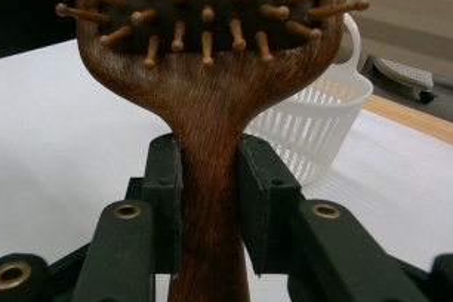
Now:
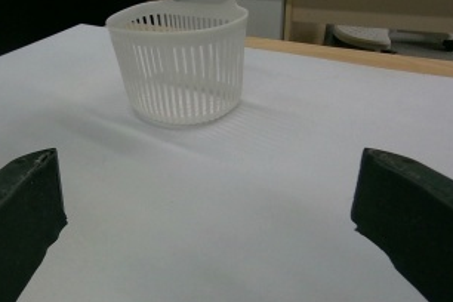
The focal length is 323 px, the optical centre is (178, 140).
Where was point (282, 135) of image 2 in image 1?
[377, 223]
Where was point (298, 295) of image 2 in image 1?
out of view
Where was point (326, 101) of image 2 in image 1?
[422, 187]
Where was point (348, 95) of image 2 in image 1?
[446, 185]
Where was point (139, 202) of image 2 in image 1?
hidden
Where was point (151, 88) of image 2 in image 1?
hidden
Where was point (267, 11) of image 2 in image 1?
hidden
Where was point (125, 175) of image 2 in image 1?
hidden
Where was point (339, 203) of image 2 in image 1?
out of view
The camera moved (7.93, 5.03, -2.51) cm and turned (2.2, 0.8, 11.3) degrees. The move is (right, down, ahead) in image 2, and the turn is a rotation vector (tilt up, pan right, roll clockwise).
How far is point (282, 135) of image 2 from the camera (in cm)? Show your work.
In image 1: (377, 223)
Lens distortion: small
With the camera's turn undone = (377, 223) rotated by (-2.2, -0.8, -11.3) degrees = (386, 195)
Disparity in x = 386 - 282 = 104 px
Pixels from centre = 386 - 178 = 208 px
Depth = (focal length * move right - pixels from centre * move ahead) / disparity = (323 * 7.93 - 208 * (-2.51)) / 104 = (2561.39 - (-522.08)) / 104 = 3083.47 / 104 = 29.6 cm
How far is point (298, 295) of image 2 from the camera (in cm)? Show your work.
In image 1: out of view, so can't triangulate
Depth: about 17.3 cm
